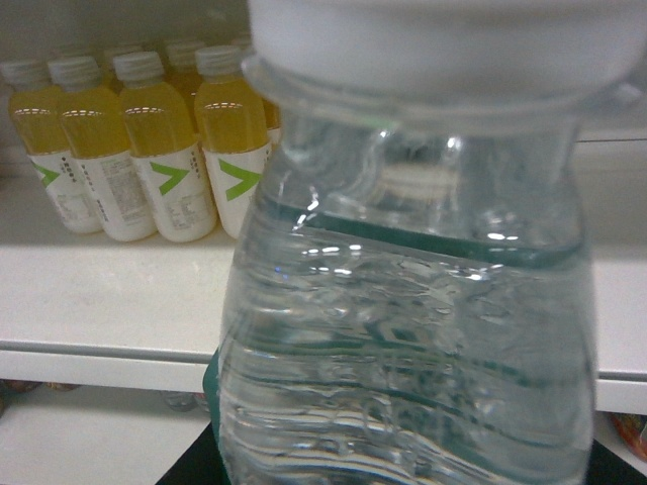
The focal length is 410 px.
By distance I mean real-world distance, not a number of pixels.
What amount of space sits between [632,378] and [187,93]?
1.370 feet

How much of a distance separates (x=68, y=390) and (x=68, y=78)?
20.47 inches

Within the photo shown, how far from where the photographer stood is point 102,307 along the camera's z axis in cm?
36.1

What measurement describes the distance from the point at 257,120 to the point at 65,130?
0.191 m

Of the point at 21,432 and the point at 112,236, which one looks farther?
the point at 21,432

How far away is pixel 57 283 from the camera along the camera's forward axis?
397 millimetres

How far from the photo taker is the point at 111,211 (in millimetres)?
417

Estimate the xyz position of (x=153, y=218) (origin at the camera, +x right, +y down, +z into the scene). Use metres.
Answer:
(-0.195, -0.037, 0.442)

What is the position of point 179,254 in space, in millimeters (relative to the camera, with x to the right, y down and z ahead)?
(-158, 2, 422)

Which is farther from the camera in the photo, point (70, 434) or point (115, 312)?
point (70, 434)

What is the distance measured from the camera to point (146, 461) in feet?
1.834

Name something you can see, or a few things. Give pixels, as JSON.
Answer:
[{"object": "clear ribbed water bottle", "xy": [404, 303]}]

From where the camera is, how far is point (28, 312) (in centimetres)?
36.3

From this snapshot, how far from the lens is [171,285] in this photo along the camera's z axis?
14.95 inches

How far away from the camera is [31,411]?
0.638 m

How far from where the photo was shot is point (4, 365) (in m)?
0.339

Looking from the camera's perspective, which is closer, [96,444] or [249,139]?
[249,139]

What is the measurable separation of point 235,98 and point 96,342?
0.769ft
